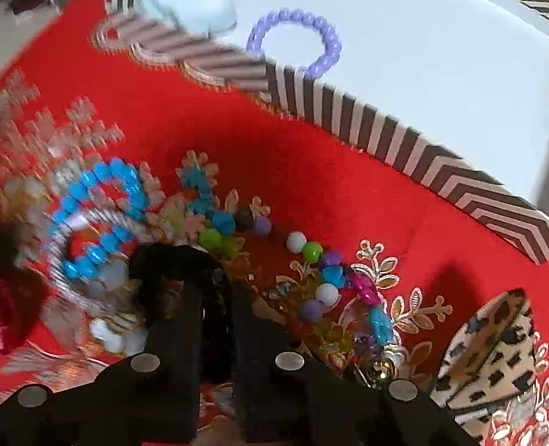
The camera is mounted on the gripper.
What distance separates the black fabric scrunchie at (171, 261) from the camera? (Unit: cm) 12.4cm
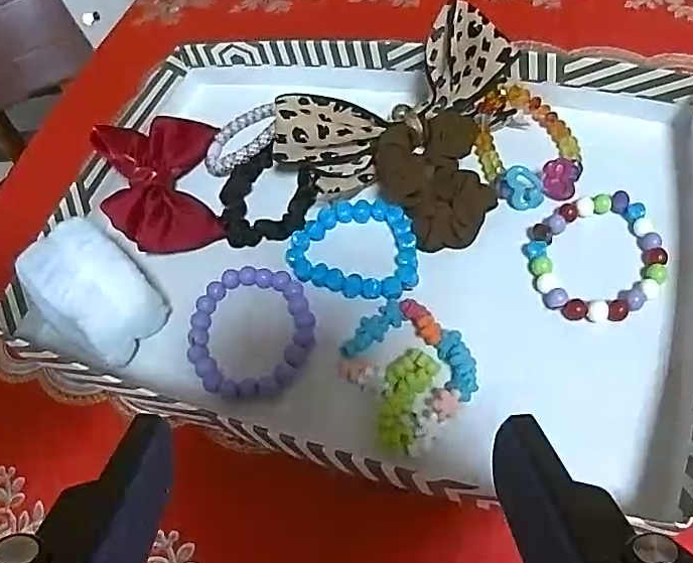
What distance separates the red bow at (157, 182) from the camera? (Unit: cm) 32.9cm
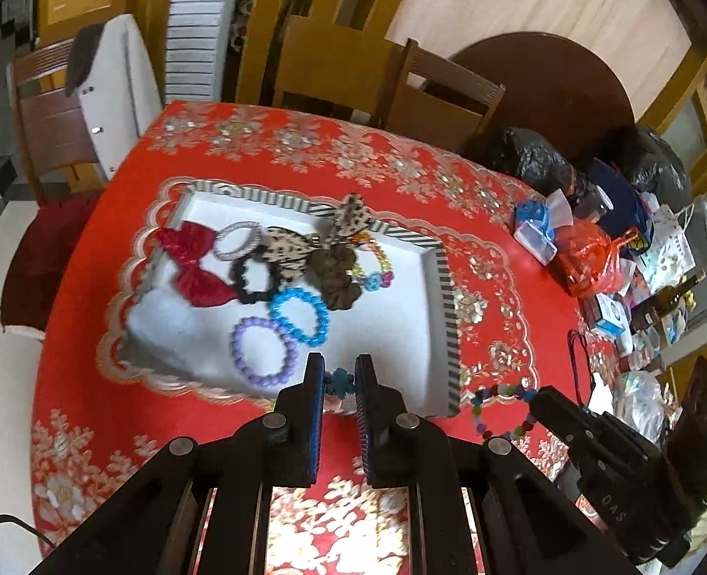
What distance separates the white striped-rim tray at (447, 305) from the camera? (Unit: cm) 34.8cm
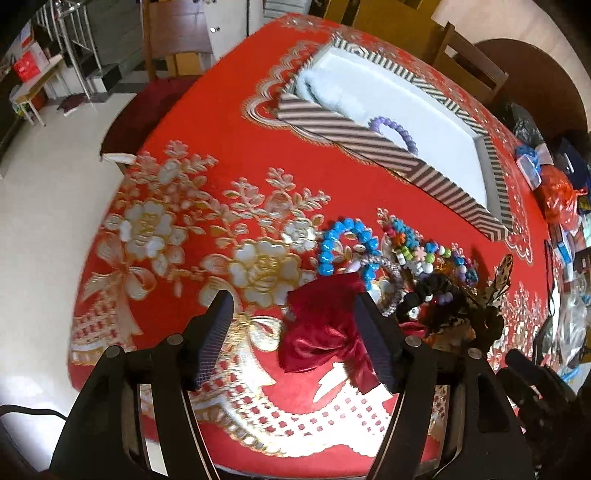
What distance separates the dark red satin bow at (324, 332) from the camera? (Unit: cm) 13.7cm
